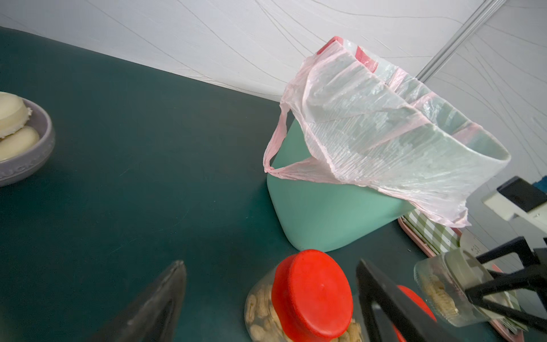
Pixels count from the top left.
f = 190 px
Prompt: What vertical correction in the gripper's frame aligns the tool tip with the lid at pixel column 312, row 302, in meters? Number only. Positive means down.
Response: 0.075

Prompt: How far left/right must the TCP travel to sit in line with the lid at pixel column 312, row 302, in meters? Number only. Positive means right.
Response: 0.034

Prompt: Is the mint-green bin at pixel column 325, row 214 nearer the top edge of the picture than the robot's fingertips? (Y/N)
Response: Y

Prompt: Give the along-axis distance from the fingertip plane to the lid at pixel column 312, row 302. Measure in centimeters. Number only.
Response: 2.9

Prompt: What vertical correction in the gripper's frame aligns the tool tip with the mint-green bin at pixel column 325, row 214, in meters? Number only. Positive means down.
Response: 0.082

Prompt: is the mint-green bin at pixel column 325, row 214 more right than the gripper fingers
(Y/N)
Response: Y

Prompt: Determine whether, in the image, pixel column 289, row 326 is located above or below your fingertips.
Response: below

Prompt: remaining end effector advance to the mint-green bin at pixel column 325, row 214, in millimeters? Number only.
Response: 138

